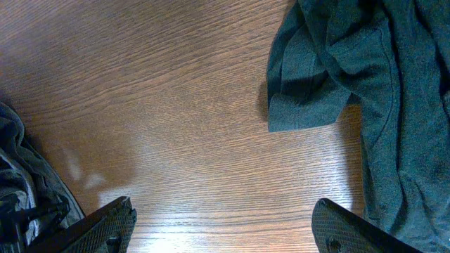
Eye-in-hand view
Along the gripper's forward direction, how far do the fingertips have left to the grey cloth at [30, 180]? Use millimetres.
156 millimetres

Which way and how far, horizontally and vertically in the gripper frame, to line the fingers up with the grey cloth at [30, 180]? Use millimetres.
242 millimetres left, 109 millimetres down

